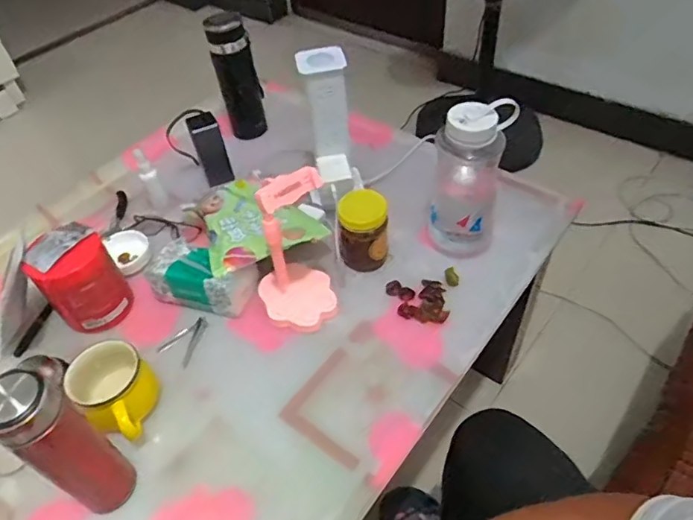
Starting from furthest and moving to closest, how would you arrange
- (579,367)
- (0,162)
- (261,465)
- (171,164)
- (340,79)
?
(0,162) > (579,367) > (171,164) > (340,79) > (261,465)

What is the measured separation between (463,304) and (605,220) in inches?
48.05

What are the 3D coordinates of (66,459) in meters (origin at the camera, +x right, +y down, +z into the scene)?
(-0.279, 0.199, 0.526)

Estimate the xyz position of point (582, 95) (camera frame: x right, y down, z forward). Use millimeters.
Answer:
(1075, -749, 2404)

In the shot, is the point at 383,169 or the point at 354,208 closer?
the point at 354,208

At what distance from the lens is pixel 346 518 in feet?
1.975

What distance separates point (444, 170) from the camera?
791 mm

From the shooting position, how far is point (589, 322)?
1541 mm

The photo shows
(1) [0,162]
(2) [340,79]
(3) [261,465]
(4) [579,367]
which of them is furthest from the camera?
(1) [0,162]

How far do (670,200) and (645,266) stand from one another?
42.8cm

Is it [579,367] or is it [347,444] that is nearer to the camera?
[347,444]

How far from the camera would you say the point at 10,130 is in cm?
241.2

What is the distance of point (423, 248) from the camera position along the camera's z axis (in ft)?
2.899

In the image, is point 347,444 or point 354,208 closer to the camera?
point 347,444

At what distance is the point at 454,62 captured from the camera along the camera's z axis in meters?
2.678

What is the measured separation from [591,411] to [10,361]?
5.058ft

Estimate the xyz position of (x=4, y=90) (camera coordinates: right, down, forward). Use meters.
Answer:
(-1.486, -0.736, 2.289)

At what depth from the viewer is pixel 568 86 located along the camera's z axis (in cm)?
241.5

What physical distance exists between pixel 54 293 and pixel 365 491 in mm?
490

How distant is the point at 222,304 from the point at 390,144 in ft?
1.619

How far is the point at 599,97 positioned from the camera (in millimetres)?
2378

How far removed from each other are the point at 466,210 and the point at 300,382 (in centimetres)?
36.8

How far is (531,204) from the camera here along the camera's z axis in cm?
95.0
